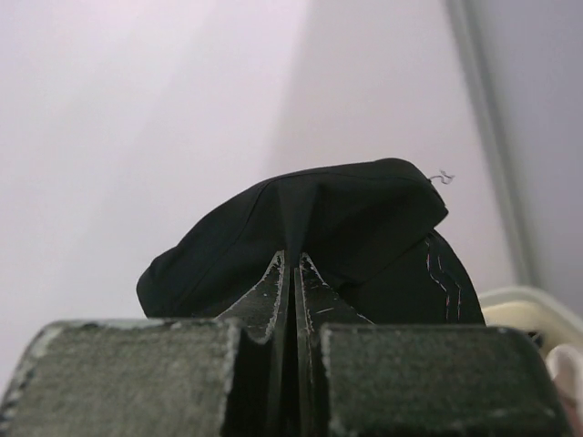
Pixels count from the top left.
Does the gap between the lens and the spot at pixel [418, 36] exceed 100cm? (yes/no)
No
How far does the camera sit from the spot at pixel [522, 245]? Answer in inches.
Close to 24.1in.
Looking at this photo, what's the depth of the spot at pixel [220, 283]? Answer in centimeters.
It's roughly 16.4cm from the lens.
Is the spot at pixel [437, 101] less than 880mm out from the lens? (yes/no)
Yes
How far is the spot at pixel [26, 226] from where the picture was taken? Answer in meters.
The depth is 0.551m.
